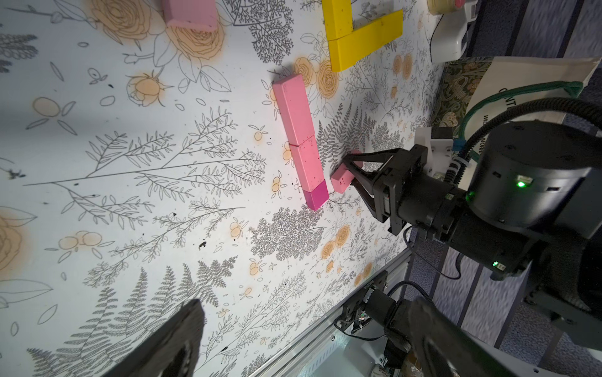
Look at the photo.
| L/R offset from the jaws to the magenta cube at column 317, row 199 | 17 millimetres to the right. |
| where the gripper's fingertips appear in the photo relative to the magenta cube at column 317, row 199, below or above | Below. |
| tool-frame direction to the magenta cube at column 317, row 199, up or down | Down. |
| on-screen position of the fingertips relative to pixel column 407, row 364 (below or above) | Above. |
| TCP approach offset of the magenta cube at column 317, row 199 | 174 millimetres. |
